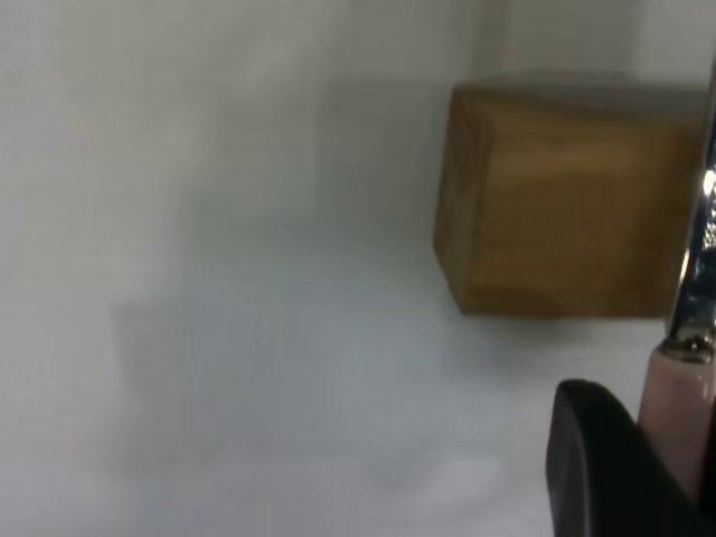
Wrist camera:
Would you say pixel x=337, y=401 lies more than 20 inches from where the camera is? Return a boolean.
false

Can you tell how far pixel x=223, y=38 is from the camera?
5.0 inches

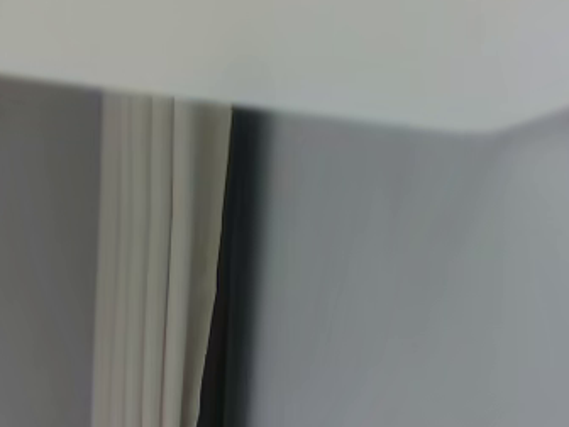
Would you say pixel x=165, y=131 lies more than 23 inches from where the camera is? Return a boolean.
true

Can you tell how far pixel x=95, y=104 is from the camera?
57.3 inches

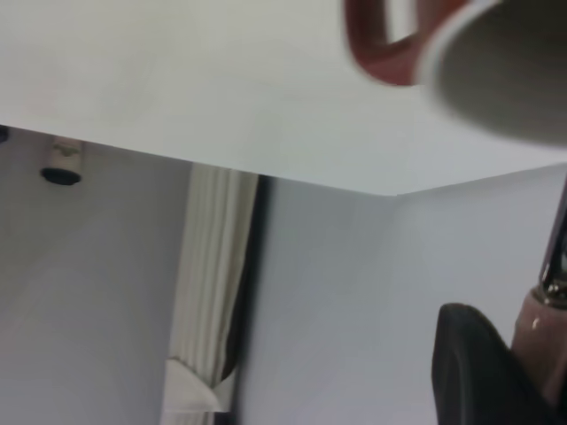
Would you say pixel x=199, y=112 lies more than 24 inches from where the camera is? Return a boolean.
false

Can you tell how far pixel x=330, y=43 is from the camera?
11.5 inches

